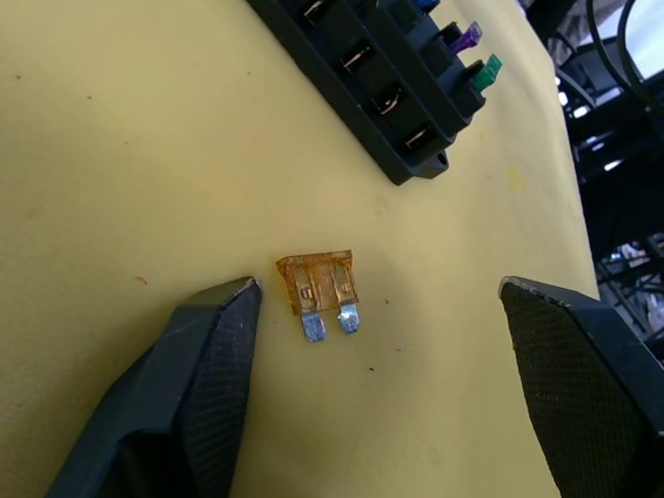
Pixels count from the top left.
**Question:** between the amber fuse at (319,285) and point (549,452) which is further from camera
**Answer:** The amber fuse at (319,285)

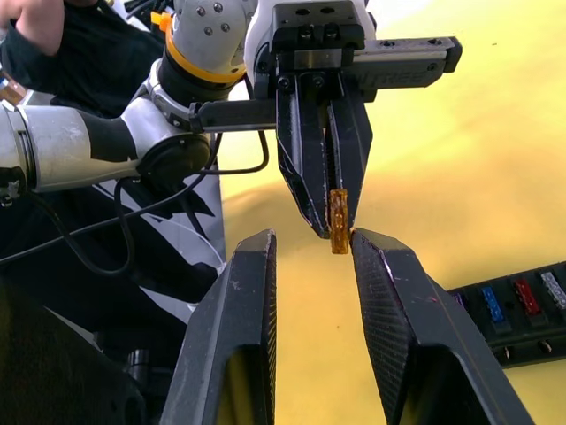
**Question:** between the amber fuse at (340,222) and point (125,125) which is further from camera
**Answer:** Point (125,125)

